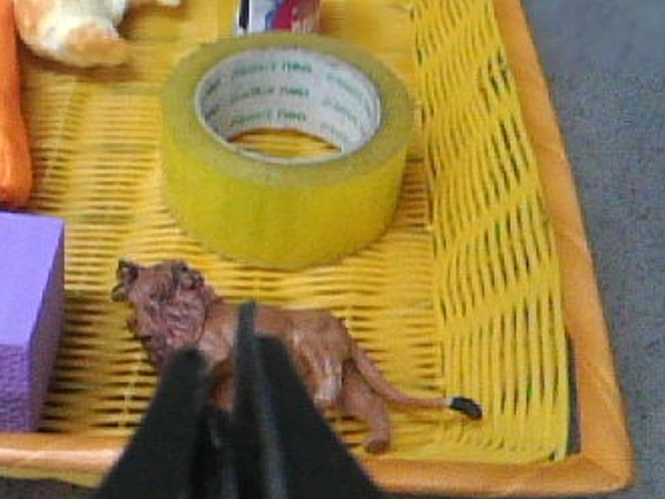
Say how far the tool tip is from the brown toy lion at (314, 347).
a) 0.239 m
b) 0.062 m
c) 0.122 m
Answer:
a) 0.239 m
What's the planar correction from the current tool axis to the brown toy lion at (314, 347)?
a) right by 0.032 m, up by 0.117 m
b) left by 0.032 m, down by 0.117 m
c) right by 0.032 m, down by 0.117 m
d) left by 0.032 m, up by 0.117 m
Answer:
c) right by 0.032 m, down by 0.117 m
